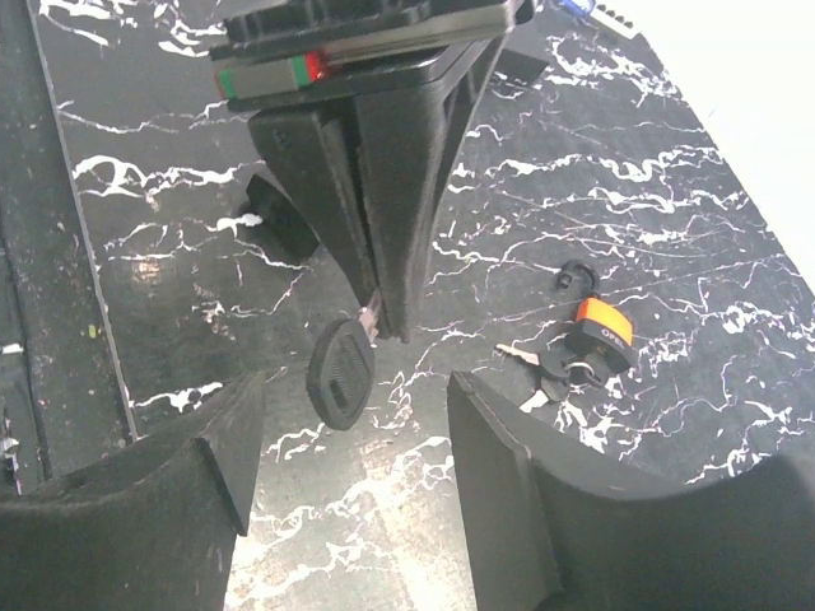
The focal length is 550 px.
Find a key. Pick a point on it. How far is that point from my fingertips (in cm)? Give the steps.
Where the fingertips would meet: at (334, 376), depth ≈ 14.9 cm
Key: at (340, 371), depth ≈ 14.6 cm
Ahead = object depth − fingertip depth = 14.6 − 14.9 = -0.3 cm
Right of the fingertips ≈ 0.2 cm
Down from the fingertips ≈ -0.2 cm
Distance = √(ahead² + right² + down²) = √((-0.3)² + 0.2² + (-0.2)²) = 0.4 cm
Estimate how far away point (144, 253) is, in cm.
29.3
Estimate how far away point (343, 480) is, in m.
0.285
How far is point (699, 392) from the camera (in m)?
0.440
